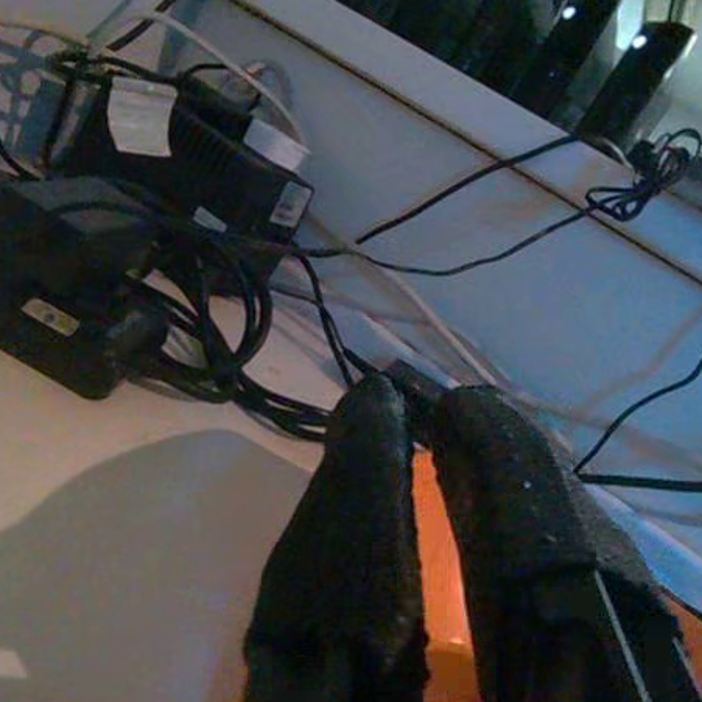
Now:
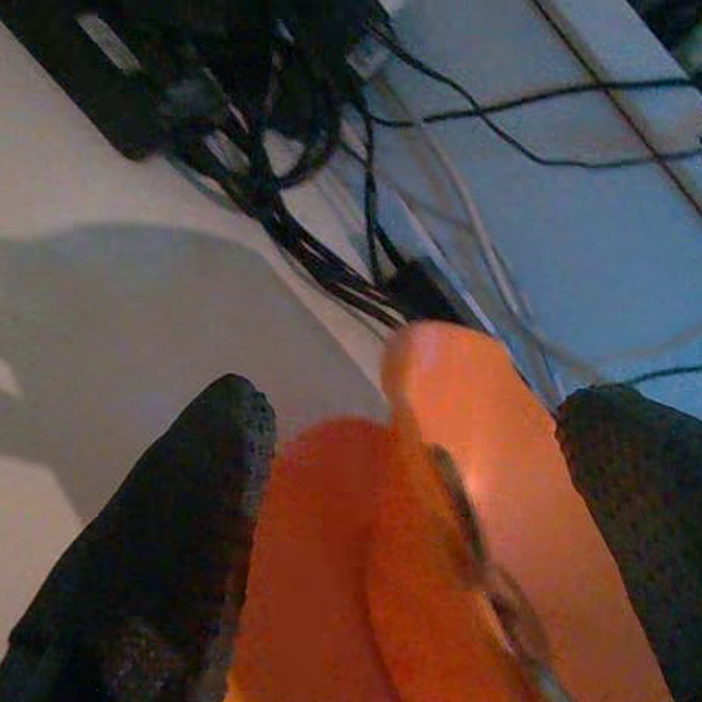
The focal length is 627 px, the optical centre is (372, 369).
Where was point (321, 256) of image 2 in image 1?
[287, 407]
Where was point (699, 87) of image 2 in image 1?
[582, 140]
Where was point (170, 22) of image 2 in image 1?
[95, 280]
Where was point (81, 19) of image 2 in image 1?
[24, 305]
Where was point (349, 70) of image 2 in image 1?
[275, 228]
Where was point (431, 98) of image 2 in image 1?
[358, 221]
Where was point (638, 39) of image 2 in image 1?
[516, 116]
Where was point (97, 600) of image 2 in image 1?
on the gripper
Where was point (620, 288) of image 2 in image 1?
[583, 332]
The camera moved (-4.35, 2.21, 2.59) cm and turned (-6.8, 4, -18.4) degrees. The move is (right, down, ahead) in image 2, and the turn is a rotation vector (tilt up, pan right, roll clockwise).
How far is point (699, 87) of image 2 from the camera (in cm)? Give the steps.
In image 1: (582, 140)
Lens distortion: small
Without the rotation = (582, 140) rotated by (6.8, -4, 18.4) degrees = (617, 134)
Parallax in x = 617 - 699 = -82 px
Pixels from centre = 617 - 372 = 245 px
Depth = (focal length * move right - pixels from centre * move ahead) / parallax = (627 * (-4.35) - 245 * 2.59) / (-82) = (-2727.45 - 634.55) / (-82) = -3362 / (-82) = 41.0 cm
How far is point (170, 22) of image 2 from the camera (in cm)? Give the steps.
In image 1: (95, 280)
Lens distortion: small
Without the rotation = (95, 280) rotated by (6.8, -4, 18.4) degrees = (89, 103)
Parallax in x = 89 - 170 = -81 px
Pixels from centre = 89 - 372 = -283 px
Depth = (focal length * move right - pixels from centre * move ahead) / parallax = (627 * (-4.35) - (-283) * 2.59) / (-81) = (-2727.45 - (-732.97)) / (-81) = -1994.48 / (-81) = 24.6 cm
